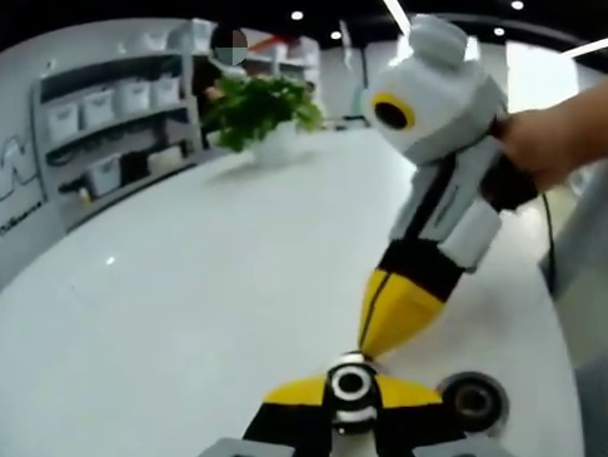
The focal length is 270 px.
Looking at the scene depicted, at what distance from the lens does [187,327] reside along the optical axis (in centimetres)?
19.8

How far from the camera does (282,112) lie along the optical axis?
0.69 meters

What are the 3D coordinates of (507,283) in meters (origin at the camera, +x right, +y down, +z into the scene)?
(0.173, 0.044, 0.176)

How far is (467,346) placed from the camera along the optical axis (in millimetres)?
134

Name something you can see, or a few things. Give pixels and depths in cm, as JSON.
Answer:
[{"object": "small metal wheel", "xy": [350, 387], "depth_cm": 11.6}]

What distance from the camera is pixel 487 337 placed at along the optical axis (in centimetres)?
13.5

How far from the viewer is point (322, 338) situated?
168 millimetres

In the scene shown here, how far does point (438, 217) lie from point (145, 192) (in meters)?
1.07

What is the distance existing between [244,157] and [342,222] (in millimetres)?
919

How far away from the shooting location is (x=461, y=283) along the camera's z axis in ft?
0.63

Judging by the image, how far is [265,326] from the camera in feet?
0.62

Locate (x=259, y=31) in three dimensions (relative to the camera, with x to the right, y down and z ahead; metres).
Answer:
(-0.786, -2.927, 3.153)

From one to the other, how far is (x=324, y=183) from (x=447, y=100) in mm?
409

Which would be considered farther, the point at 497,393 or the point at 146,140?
the point at 146,140

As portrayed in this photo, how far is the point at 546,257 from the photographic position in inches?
7.58

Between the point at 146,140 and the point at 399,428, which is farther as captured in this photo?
the point at 146,140

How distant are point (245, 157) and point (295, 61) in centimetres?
317.0
